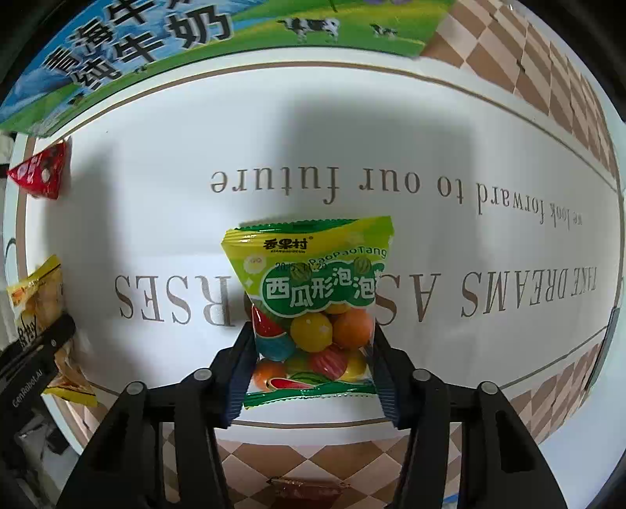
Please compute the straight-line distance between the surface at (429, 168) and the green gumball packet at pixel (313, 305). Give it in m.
about 0.105 meters
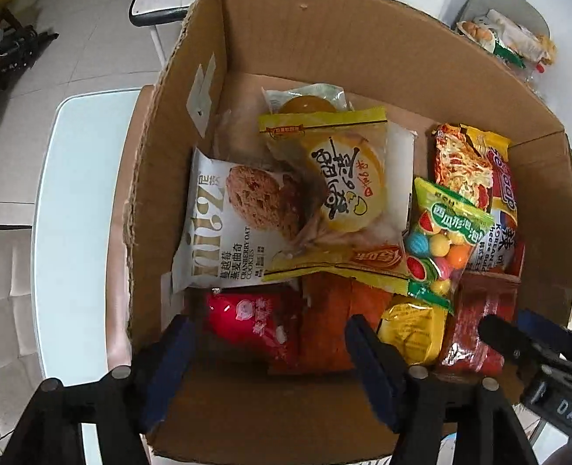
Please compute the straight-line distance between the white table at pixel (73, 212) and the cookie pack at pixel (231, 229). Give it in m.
about 0.159 meters
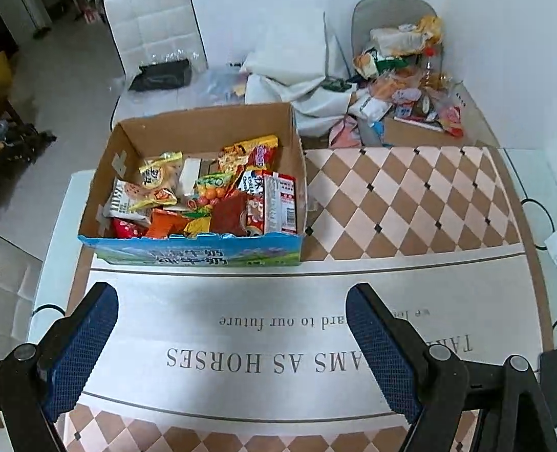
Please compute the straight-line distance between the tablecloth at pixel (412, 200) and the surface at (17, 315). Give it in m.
about 0.989 meters
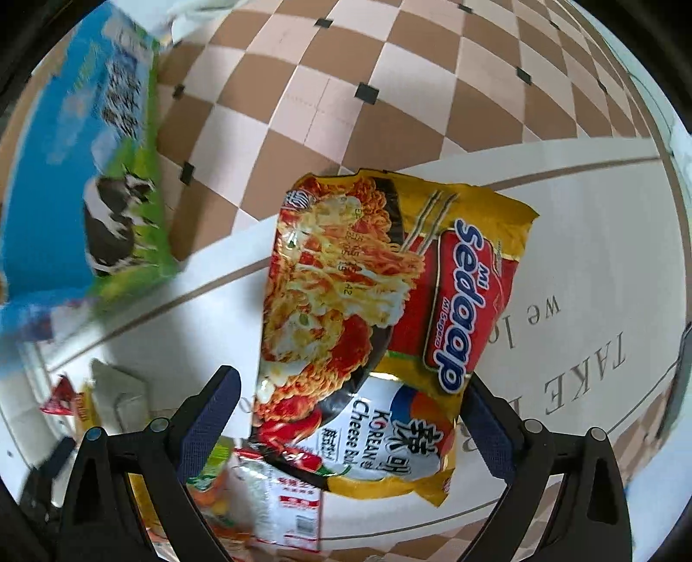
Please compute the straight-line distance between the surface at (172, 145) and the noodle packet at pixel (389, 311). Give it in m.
about 0.136 meters
